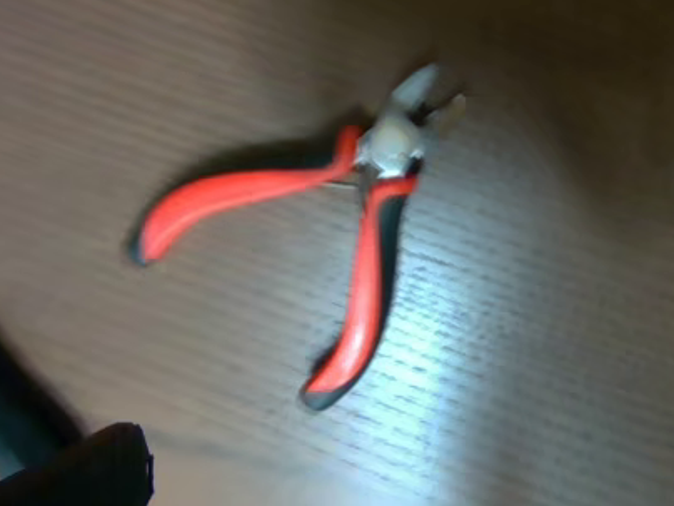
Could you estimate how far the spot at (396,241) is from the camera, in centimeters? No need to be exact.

Around 16 cm

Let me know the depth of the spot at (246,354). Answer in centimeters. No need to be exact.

Around 19 cm

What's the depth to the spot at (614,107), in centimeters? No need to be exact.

Around 13 cm

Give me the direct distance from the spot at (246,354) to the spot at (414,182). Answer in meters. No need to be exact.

Around 0.08 m

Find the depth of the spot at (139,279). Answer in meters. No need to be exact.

Around 0.19 m

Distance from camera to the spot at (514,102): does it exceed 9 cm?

Yep

